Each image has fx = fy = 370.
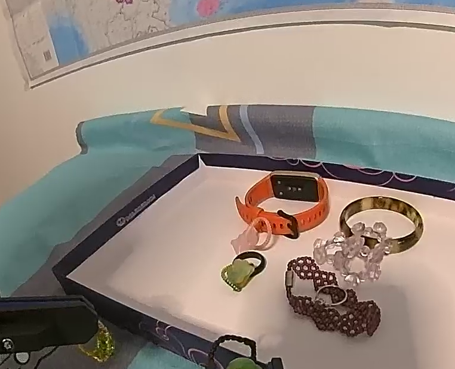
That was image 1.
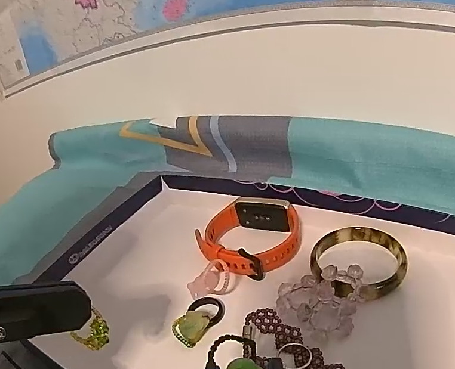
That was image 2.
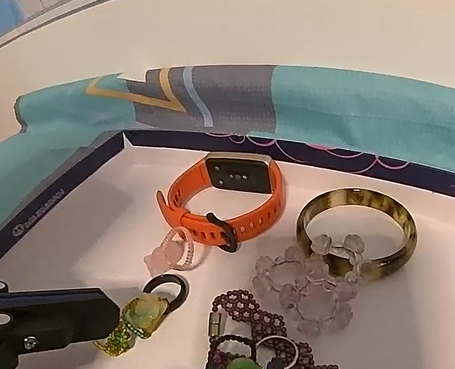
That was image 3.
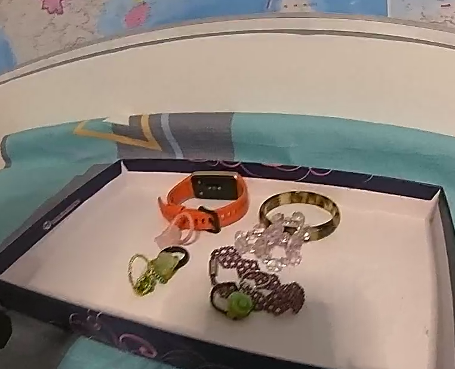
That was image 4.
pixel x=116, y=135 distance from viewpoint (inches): 19
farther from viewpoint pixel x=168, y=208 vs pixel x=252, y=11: pixel x=252, y=11
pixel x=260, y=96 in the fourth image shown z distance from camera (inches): 16
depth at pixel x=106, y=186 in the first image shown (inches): 17
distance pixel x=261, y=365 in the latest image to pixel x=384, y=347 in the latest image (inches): 3
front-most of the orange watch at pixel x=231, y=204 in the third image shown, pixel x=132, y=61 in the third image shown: orange watch at pixel x=231, y=204 in the third image shown
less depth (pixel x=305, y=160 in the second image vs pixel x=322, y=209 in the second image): pixel x=322, y=209 in the second image
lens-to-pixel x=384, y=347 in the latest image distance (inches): 6
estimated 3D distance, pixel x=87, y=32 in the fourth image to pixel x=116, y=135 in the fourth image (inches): 6
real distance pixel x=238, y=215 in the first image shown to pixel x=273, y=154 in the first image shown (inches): 6
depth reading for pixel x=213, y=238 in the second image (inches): 10
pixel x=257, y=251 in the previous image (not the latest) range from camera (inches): 7
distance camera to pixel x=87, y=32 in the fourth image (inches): 17
